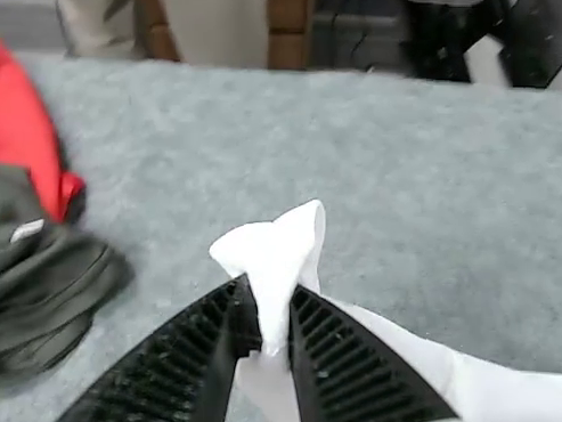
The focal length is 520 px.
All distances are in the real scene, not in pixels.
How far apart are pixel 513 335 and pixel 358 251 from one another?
114 mm

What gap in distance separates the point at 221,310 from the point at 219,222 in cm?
25.4

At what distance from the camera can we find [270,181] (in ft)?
1.294

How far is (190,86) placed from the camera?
1.445 ft

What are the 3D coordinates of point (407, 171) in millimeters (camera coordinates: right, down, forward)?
(100, -31, 406)

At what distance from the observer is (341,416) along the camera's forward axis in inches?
3.49

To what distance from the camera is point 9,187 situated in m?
0.326

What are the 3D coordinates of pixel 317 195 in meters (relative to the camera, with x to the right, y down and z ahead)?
(0.028, -0.012, 0.390)

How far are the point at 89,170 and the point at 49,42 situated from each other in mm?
1241

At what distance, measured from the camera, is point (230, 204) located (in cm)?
38.2

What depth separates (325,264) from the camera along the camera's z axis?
14.24 inches

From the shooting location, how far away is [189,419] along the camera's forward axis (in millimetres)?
87

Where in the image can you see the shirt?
(276, 245)

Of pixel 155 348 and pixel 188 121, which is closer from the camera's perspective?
pixel 155 348

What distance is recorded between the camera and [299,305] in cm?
13.2

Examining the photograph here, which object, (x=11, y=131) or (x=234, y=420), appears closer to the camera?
(x=234, y=420)

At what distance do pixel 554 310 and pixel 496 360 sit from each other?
2.31 inches

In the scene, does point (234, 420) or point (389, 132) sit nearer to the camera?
point (234, 420)
